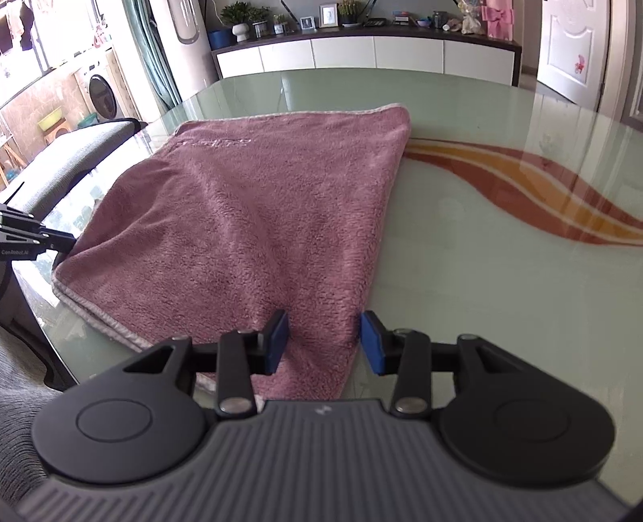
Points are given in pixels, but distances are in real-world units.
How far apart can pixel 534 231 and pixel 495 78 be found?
4.718 feet

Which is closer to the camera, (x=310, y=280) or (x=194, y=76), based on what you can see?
(x=310, y=280)

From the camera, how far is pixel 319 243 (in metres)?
0.176

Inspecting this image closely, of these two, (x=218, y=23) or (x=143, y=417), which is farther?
(x=218, y=23)

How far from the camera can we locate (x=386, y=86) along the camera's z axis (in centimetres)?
42.3

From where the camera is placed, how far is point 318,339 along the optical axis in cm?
13.9

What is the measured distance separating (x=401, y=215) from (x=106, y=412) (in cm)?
21.6

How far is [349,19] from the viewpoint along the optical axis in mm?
1401

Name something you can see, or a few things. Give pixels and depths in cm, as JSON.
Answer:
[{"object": "table", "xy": [482, 261], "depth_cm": 18.3}, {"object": "grey chair", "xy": [80, 157], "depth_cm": 65.6}]

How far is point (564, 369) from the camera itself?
12.1cm

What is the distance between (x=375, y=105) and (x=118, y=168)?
1.349 ft

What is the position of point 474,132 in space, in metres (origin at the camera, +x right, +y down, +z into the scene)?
(0.176, -0.137, 0.300)

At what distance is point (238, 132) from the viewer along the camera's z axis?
13.33 inches

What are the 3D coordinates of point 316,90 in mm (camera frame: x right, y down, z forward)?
(-12, -263, 447)

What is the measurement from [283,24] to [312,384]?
214.4 centimetres

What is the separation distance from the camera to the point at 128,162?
394 millimetres

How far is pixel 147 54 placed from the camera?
62.46 inches

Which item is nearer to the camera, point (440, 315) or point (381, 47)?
point (440, 315)
